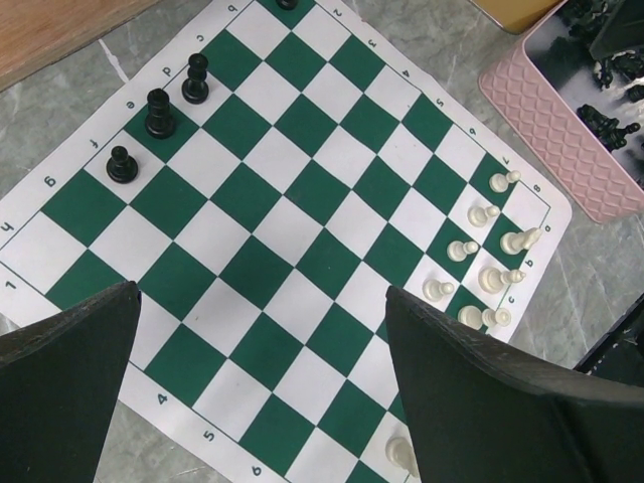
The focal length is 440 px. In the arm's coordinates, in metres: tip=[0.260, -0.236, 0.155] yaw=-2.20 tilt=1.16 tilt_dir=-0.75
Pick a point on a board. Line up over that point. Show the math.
Board: pixel (293, 206)
Spot straight below the gripper: (213, 325)
Error right in the picture ~ 0.052 m
Error up in the picture ~ 0.083 m
Picture right, in the arm's axes = (cos(yaw), sin(yaw)) = (cos(-2.20), sin(-2.20)) = (-0.589, -0.808)
Picture up, in the arm's axes = (-sin(yaw), cos(yaw)) = (0.808, -0.589)
Move = error right * picture right + error up * picture up = 0.052 * (-0.589, -0.808) + 0.083 * (0.808, -0.589) = (0.036, -0.091) m
Goal = tip + move = (0.260, -0.236) + (0.036, -0.091) = (0.296, -0.327) m
Distance to move = sqrt(0.036**2 + (-0.091)**2) = 0.098 m
Already lined up (within 0.02 m)? 0.098 >= 0.02, so no
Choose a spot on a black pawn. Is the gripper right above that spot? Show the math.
Black pawn: pixel (121, 166)
Spot straight below the gripper: (213, 325)
Error right in the picture ~ -0.063 m
Error up in the picture ~ 0.094 m
Picture right, in the arm's axes = (cos(yaw), sin(yaw)) = (cos(-2.20), sin(-2.20)) = (-0.589, -0.808)
Picture up, in the arm's axes = (-sin(yaw), cos(yaw)) = (0.808, -0.589)
Move = error right * picture right + error up * picture up = -0.063 * (-0.589, -0.808) + 0.094 * (0.808, -0.589) = (0.113, -0.004) m
Goal = tip + move = (0.260, -0.236) + (0.113, -0.004) = (0.373, -0.240) m
Distance to move = sqrt(0.113**2 + (-0.004)**2) = 0.113 m
Lined up (within 0.02 m)? 0.113 >= 0.02, so no
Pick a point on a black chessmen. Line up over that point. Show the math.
Black chessmen: pixel (195, 88)
Spot straight below the gripper: (213, 325)
Error right in the picture ~ -0.023 m
Error up in the picture ~ 0.157 m
Picture right, in the arm's axes = (cos(yaw), sin(yaw)) = (cos(-2.20), sin(-2.20)) = (-0.589, -0.808)
Picture up, in the arm's axes = (-sin(yaw), cos(yaw)) = (0.808, -0.589)
Move = error right * picture right + error up * picture up = -0.023 * (-0.589, -0.808) + 0.157 * (0.808, -0.589) = (0.140, -0.074) m
Goal = tip + move = (0.260, -0.236) + (0.140, -0.074) = (0.400, -0.310) m
Distance to move = sqrt(0.140**2 + (-0.074)**2) = 0.158 m
Already lined up (within 0.02 m)? 0.158 >= 0.02, so no
